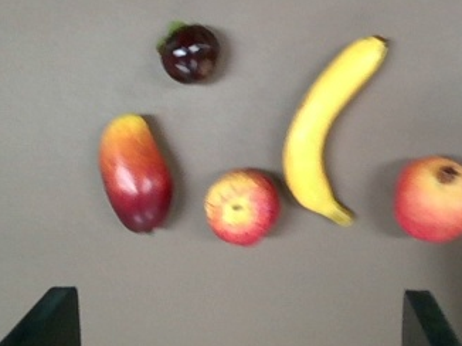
Is a rightward sweep from the image centre the one that risks meeting the banana? -> Yes.
If the banana should be pushed away from the apple, do the fingers go on its right or left side in the camera image? -> Left.
Suppose the image is mirrored top-to-bottom; is the apple then positioned lower in it than the banana? -> No.
